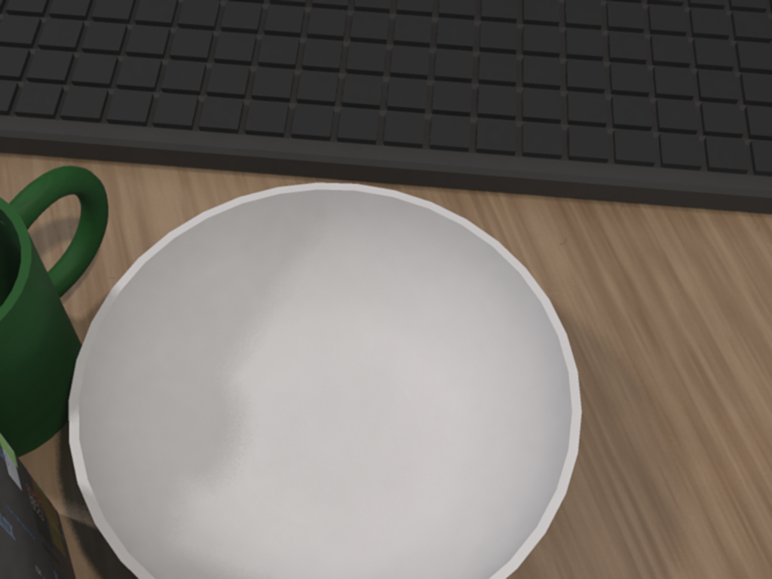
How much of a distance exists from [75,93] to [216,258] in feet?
0.370

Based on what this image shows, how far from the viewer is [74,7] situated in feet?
1.466

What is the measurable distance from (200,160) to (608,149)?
0.168 meters

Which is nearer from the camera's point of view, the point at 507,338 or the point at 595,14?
the point at 507,338

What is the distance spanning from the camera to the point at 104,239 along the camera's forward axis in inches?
15.91

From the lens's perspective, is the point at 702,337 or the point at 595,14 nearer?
the point at 702,337

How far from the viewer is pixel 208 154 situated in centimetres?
41.4

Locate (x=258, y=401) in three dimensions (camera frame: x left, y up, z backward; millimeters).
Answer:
(46, -40, -365)

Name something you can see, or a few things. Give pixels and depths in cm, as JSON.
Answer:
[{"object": "mug", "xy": [38, 307], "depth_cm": 31.6}]

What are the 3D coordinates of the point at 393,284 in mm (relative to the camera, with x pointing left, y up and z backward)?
(-3, 2, -378)

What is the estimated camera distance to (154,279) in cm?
35.1

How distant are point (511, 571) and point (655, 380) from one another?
0.118m

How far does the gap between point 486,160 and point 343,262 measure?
0.261 feet

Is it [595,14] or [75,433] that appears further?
[595,14]

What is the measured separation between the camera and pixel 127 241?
0.404 metres

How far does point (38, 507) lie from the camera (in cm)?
30.9

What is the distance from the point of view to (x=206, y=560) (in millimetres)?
322

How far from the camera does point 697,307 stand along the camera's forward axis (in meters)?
0.397
